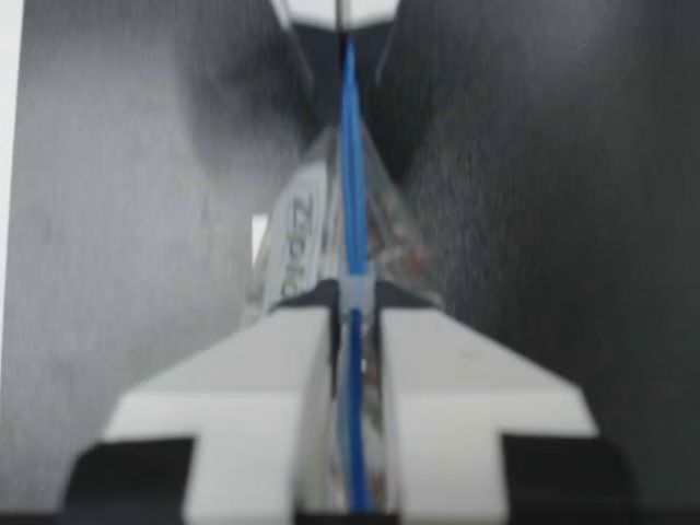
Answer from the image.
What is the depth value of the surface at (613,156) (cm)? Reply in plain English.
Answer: 30.7 centimetres.
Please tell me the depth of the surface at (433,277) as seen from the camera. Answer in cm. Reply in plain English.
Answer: Estimated at 29.8 centimetres.
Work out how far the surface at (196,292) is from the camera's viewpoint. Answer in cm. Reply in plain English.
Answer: Roughly 29.0 centimetres from the viewpoint.
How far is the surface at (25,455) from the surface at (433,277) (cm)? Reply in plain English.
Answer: They're about 18.3 centimetres apart.
